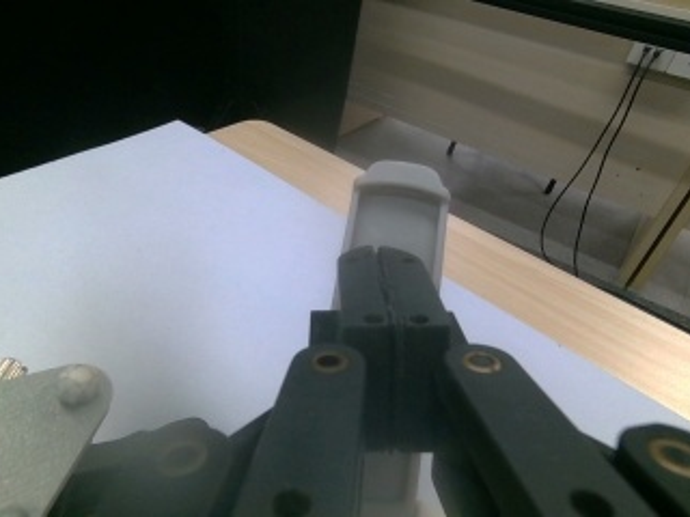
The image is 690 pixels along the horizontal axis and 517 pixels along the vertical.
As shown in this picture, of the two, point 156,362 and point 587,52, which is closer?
point 156,362

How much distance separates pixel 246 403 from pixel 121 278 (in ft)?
0.408

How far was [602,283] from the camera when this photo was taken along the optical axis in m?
1.417

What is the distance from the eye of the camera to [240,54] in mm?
1007

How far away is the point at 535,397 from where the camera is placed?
0.063 metres

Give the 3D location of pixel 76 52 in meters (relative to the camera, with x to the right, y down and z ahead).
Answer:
(-0.435, -0.334, 0.743)

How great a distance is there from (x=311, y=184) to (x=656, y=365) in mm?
303

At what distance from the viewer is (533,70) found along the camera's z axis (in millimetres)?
1238

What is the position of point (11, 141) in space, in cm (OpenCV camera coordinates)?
(-53.7, -19.0, 73.7)

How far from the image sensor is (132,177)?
0.383 m

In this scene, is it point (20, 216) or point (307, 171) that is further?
point (307, 171)

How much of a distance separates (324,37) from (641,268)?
43.19 inches

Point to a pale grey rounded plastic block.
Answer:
(399, 210)

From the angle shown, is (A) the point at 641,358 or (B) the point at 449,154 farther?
(B) the point at 449,154

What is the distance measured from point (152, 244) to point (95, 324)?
75 millimetres

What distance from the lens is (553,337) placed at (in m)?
0.324

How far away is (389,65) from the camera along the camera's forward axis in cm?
147.7

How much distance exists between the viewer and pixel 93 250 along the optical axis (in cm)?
31.1
